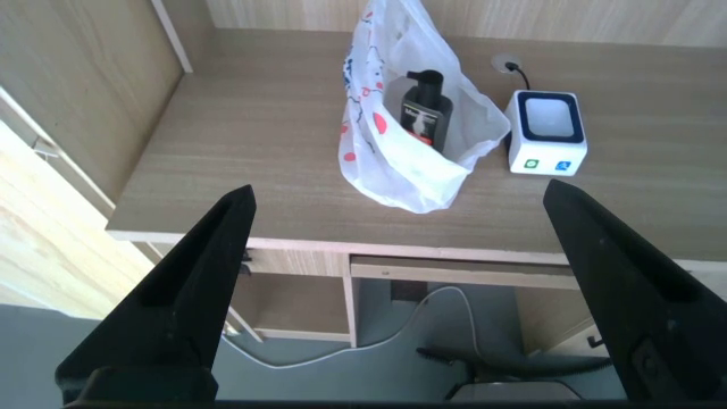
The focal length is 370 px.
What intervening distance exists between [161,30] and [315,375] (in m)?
0.855

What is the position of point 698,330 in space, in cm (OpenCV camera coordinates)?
(6.5, 2.3, 7.3)

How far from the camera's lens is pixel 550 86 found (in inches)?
24.96

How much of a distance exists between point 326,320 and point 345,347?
12.1 cm

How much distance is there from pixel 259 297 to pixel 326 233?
0.615 meters

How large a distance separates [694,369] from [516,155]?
1.531 ft

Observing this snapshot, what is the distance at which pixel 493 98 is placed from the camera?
0.618m

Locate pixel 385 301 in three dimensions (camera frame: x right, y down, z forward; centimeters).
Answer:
(7.6, 26.5, 112.1)

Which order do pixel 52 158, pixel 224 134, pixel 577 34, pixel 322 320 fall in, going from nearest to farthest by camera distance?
1. pixel 52 158
2. pixel 224 134
3. pixel 577 34
4. pixel 322 320

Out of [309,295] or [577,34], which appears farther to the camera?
[309,295]

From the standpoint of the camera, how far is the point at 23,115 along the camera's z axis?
392 mm

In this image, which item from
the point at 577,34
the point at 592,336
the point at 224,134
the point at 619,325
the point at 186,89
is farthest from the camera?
the point at 592,336

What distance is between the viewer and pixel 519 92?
52.4 cm

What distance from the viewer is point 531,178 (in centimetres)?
52.3

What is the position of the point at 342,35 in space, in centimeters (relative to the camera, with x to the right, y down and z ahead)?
(-3.3, -33.1, 70.9)

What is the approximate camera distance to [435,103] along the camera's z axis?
1.510 feet

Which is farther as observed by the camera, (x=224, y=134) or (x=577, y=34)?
(x=577, y=34)

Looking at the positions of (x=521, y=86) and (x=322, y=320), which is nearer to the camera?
(x=521, y=86)

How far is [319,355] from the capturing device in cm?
103.8

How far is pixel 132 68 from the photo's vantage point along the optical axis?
0.530 m

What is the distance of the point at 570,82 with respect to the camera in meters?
0.640

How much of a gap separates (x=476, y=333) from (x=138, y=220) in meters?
0.908

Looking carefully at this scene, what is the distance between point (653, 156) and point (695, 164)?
57 millimetres
